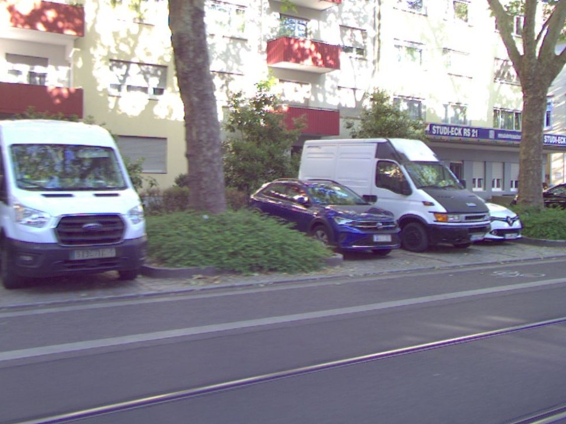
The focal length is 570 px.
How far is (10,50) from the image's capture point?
19488mm

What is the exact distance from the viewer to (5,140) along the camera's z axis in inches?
321

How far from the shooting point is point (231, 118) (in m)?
21.1

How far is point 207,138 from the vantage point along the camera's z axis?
10.8 meters

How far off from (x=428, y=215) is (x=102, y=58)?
13355 millimetres

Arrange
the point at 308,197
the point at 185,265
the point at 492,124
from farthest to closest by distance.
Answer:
the point at 492,124 → the point at 308,197 → the point at 185,265

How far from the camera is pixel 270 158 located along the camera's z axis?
69.3ft

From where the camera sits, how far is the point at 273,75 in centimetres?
2208

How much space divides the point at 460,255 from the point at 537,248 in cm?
260

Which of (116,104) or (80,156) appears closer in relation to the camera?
(80,156)

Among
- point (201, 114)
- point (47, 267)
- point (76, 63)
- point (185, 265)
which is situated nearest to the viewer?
point (47, 267)

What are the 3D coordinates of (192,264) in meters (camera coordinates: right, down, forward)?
(-1.44, 0.79, 9.00)

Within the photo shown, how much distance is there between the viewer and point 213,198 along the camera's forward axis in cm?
1085

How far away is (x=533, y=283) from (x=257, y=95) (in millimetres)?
13910

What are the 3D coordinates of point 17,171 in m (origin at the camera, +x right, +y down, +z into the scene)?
(-4.34, -0.62, 8.93)

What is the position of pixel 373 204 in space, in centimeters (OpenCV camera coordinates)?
(185, -16, 1228)

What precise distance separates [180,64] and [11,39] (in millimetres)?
12312

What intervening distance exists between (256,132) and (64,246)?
14738 millimetres

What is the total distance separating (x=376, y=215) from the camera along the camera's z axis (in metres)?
11.8

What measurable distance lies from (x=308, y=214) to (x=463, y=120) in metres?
23.7

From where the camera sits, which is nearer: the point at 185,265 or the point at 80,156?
the point at 185,265

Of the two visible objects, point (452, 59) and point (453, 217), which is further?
point (452, 59)

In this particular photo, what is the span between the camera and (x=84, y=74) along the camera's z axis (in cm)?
1992
